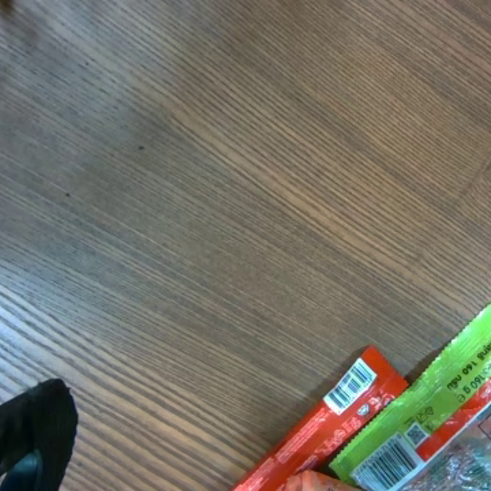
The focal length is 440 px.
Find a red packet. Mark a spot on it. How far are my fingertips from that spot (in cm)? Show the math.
Where the fingertips would meet: at (293, 403), depth: about 9.5 cm
Red packet: at (370, 386), depth: about 26.1 cm
Ahead = object depth - fingertip depth = 26.1 - 9.5 = 16.6 cm
Right of the fingertips: about 4.3 cm
Down from the fingertips: about 4.9 cm
Total distance = sqrt(ahead^2 + right^2 + down^2) = sqrt(16.6^2 + 4.3^2 + 4.9^2) = 17.8 cm
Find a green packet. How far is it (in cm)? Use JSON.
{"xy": [442, 430], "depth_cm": 26.5}
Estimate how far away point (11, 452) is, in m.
0.07
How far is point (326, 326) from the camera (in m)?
0.26
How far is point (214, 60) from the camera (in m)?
0.23
